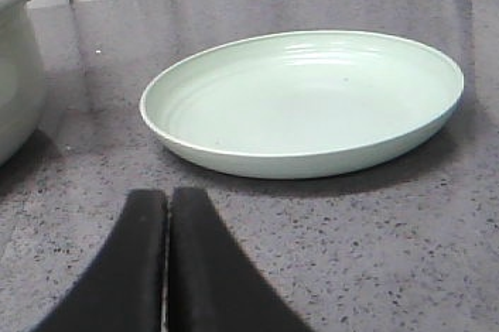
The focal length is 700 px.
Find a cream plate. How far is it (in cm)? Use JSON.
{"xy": [297, 105], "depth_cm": 46.3}
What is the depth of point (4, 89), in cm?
41.7
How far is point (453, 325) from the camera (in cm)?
27.1
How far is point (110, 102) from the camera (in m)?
0.536
